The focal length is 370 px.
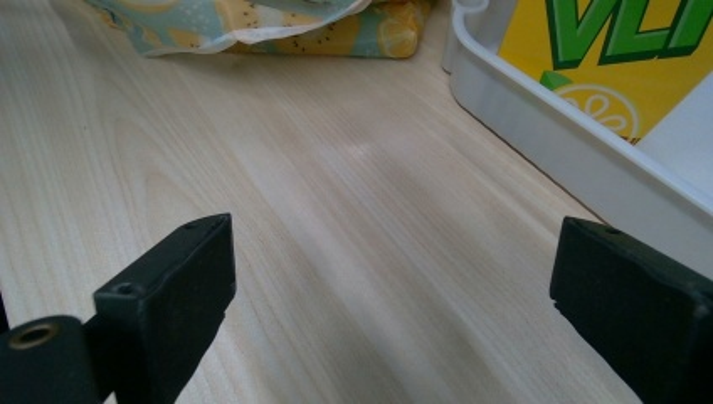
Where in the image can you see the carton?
[606, 76]

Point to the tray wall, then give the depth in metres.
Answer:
(570,152), 0.142 metres

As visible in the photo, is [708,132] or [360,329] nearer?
[360,329]

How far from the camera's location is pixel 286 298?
13.9 centimetres

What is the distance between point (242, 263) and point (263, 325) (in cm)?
2.7

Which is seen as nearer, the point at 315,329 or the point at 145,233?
the point at 315,329

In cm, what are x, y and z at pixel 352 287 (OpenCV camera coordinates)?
(-0.1, 3.3, 14.0)

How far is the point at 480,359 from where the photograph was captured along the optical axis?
4.96 inches

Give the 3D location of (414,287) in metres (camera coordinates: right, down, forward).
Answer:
(0.022, 0.032, 0.139)

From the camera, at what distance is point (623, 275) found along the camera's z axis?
65mm

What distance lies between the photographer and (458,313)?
0.439 feet

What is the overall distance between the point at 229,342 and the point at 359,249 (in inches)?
2.32

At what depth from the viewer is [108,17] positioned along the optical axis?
22.4cm

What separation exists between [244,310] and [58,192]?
11.0cm

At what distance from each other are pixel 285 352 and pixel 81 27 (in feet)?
0.780

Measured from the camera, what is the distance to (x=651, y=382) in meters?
0.064

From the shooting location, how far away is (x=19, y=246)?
15.6cm

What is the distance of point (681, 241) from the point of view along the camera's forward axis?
125 mm

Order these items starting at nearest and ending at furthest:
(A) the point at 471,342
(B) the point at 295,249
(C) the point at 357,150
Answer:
(A) the point at 471,342, (B) the point at 295,249, (C) the point at 357,150
